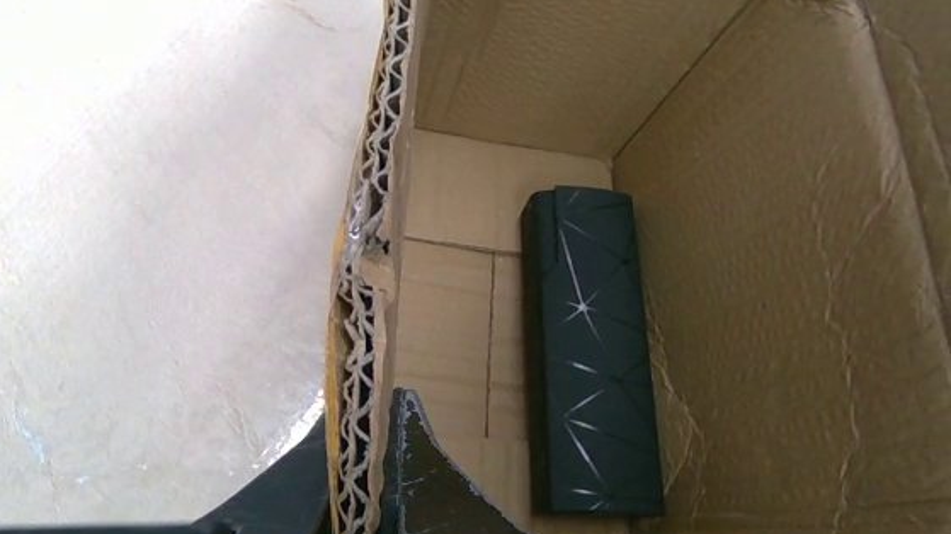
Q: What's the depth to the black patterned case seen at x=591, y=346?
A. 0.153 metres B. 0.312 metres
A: B
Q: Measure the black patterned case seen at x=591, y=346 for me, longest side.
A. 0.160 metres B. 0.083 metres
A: A
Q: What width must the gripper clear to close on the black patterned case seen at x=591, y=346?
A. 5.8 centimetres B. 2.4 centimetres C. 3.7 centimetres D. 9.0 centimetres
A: A
